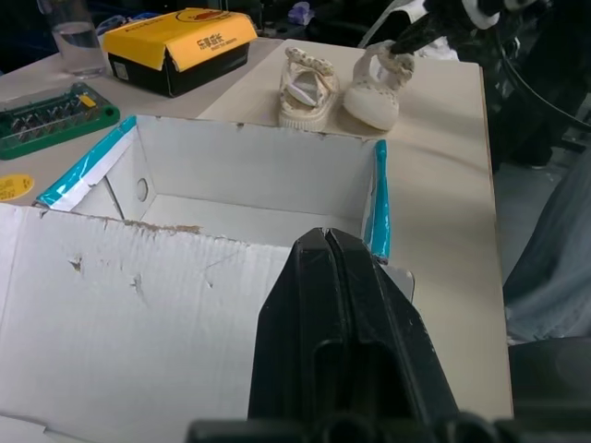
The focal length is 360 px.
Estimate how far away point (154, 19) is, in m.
0.573
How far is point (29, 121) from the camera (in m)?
0.426
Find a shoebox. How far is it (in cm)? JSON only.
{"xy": [169, 54], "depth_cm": 48.9}
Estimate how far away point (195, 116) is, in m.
0.485
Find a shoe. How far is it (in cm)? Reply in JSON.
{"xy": [308, 87], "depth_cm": 45.0}
